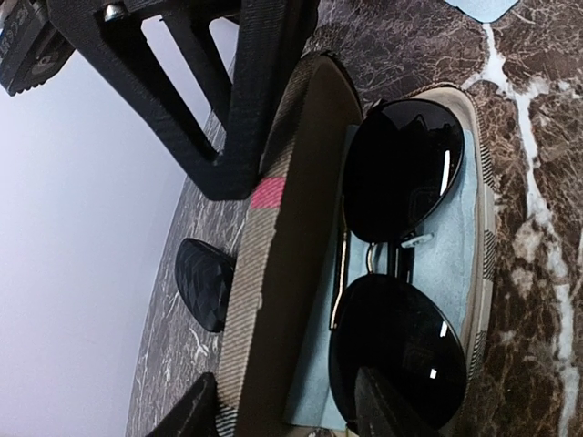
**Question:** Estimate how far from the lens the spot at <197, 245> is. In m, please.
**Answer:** 0.297 m

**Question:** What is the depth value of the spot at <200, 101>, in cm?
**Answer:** 65.9 cm

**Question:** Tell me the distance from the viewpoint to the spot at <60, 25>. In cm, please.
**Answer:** 5.3 cm

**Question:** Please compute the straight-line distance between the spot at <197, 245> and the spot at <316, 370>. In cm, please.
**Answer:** 22.0 cm

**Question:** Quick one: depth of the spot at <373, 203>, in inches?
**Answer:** 4.6 in

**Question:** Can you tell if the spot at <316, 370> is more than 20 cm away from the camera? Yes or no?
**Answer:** no

